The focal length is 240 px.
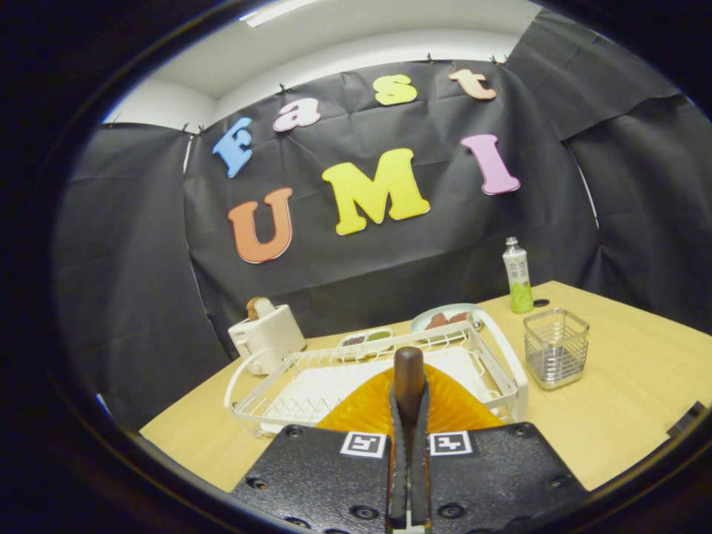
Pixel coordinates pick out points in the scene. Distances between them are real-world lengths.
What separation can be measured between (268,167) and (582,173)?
4.424ft

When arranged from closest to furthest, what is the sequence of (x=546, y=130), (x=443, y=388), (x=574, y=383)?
(x=443, y=388)
(x=574, y=383)
(x=546, y=130)

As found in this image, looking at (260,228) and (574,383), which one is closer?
(574,383)

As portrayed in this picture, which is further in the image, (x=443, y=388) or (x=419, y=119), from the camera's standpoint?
(x=419, y=119)

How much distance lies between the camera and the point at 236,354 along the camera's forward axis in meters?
0.93

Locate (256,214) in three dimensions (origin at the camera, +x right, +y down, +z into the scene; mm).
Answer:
(-421, -241, 902)

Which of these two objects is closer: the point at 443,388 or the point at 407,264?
the point at 443,388

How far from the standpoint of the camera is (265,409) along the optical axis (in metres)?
0.37

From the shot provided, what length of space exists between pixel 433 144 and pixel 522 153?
0.38m

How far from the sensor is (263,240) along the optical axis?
2.957 ft

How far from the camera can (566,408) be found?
14.7cm

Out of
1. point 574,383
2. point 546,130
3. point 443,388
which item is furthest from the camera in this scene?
point 546,130

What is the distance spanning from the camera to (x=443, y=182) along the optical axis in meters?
0.79

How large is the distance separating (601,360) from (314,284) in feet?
2.86

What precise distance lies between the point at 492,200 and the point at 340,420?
0.90m

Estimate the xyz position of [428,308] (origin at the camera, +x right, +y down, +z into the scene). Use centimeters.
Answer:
(25.5, 17.0, 81.9)

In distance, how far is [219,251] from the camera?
0.92 meters

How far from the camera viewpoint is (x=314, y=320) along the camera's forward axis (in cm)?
88.7

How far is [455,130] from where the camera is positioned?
76.2 cm

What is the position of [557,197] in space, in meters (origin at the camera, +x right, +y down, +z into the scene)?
(0.775, -0.337, 0.659)

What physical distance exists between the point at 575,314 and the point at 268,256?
39.55 inches

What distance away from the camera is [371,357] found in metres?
0.51
